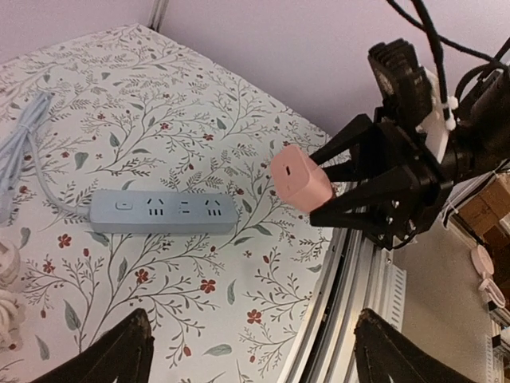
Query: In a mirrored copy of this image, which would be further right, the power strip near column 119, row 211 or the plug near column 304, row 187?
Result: the power strip
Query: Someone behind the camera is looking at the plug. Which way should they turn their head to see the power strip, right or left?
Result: left
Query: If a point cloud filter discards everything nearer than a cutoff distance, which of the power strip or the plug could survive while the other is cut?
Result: the power strip
